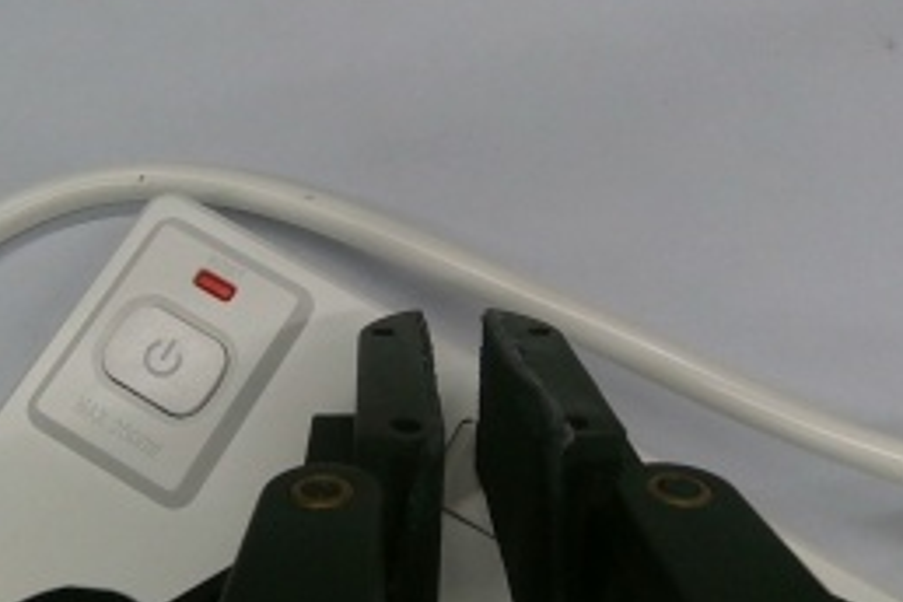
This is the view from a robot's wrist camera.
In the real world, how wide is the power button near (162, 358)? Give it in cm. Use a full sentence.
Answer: Width-wise, the power button near (162, 358) comes in at 1.3 cm.
